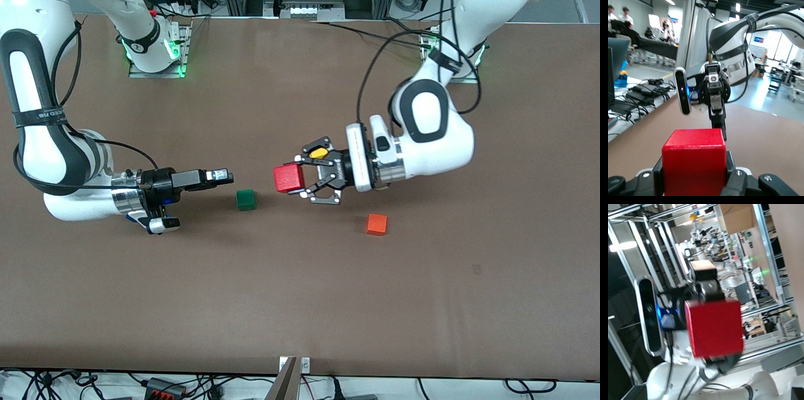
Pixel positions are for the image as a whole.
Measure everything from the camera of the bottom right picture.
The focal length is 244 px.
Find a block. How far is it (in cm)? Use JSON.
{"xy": [714, 328], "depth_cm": 23.5}
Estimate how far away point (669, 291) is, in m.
0.34
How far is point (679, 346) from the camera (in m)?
0.36
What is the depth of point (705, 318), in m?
0.23
